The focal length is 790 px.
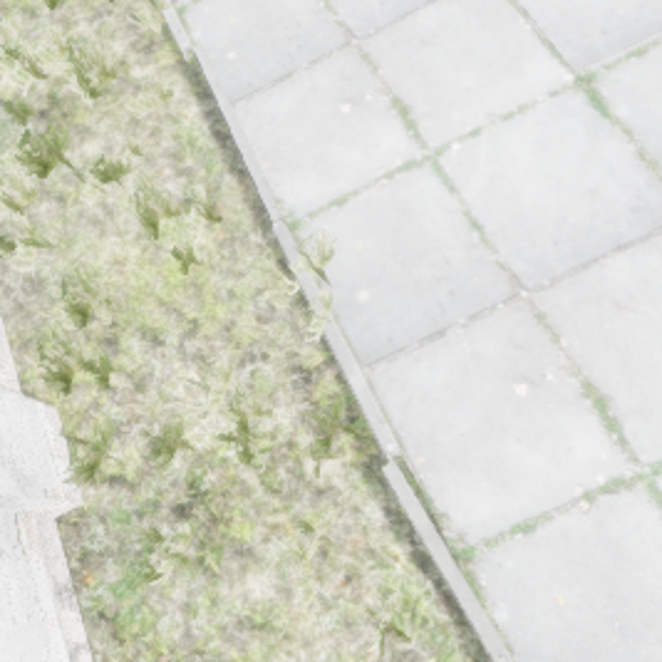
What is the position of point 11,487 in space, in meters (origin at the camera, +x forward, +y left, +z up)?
(4.00, 1.61, -0.78)

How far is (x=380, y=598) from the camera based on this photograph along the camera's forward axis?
4.31 meters

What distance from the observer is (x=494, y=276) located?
4865 mm

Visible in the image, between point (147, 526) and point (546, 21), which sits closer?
point (147, 526)

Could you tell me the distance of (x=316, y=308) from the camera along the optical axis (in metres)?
4.80

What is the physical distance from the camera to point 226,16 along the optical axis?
554 cm

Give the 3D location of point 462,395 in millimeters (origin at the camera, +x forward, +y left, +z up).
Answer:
(4745, -659, -299)

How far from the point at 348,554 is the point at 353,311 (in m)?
1.29

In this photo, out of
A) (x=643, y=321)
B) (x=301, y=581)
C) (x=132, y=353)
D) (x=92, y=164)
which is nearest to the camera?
(x=301, y=581)

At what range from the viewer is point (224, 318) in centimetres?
500

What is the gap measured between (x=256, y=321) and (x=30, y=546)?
1.78 m

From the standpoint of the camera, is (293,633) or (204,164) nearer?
(293,633)

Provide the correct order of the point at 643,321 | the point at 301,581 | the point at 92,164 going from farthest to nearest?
the point at 92,164, the point at 643,321, the point at 301,581

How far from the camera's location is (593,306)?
4.77 m

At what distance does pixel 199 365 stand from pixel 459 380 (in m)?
1.49

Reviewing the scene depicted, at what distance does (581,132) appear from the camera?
5.00m

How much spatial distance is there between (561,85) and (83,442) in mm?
3621

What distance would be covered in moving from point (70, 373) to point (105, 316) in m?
0.42

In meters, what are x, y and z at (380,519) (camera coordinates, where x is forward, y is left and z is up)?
(4.65, -0.20, -0.94)

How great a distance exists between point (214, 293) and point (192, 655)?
1951 millimetres

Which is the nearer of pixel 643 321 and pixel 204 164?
pixel 643 321

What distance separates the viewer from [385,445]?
4588 mm

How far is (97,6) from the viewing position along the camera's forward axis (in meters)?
5.73
